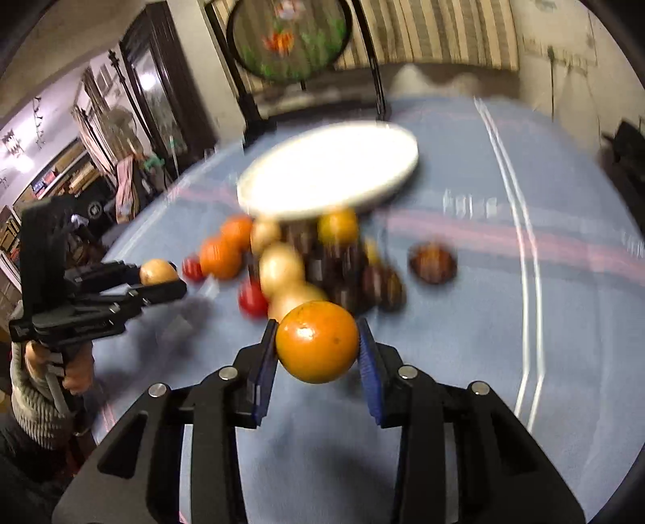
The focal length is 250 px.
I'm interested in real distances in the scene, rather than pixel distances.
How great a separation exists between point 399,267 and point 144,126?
220.8 cm

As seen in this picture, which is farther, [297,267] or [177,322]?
[177,322]

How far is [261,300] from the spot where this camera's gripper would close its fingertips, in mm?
81

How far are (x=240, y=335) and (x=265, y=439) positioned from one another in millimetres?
94

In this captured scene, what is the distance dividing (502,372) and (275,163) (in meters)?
0.411

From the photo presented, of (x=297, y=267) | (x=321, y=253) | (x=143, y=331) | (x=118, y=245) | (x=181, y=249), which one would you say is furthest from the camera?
(x=118, y=245)

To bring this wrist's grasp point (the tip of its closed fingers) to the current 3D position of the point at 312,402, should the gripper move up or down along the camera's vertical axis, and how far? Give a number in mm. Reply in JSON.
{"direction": "down", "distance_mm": 56}

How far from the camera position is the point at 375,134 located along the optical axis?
350 mm

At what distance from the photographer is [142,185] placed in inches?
64.08

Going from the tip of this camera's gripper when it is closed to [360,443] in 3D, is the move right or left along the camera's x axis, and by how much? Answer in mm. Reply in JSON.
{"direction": "right", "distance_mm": 24}

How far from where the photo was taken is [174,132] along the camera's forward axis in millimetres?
1353

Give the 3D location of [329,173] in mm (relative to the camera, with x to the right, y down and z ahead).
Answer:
(15, -127, 337)

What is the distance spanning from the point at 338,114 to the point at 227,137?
1354mm

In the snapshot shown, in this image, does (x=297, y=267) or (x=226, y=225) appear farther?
(x=226, y=225)

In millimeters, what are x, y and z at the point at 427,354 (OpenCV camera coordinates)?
(72, 61, 147)

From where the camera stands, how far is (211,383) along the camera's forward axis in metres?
0.068

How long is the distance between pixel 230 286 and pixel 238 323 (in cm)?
5.1

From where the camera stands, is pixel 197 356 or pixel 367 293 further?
pixel 197 356

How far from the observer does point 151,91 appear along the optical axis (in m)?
1.131

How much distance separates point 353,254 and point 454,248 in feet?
0.324

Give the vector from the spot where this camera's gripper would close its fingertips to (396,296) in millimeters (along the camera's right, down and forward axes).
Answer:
(51, -14, 30)

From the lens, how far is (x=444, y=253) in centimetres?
17.5

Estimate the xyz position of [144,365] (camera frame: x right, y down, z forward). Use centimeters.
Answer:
(-18.7, 11.0, 20.0)

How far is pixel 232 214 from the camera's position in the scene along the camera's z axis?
13.52 inches

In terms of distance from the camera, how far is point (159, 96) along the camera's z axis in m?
1.141

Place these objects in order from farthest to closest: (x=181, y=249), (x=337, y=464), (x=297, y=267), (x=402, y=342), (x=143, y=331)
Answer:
(x=181, y=249) → (x=143, y=331) → (x=297, y=267) → (x=402, y=342) → (x=337, y=464)

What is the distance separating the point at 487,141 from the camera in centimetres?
28.7
